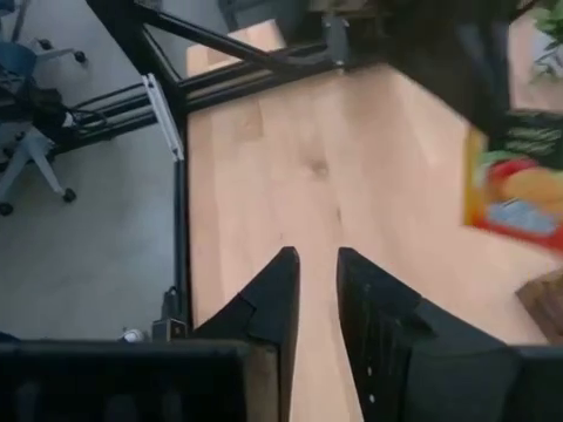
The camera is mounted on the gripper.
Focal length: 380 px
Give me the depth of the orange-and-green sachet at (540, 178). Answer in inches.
about 7.1 in
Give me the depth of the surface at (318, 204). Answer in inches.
about 22.5 in
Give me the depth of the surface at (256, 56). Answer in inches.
about 25.5 in
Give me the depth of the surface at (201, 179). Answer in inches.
about 25.7 in
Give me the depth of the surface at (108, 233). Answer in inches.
about 68.1 in
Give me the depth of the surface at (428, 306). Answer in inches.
about 2.9 in
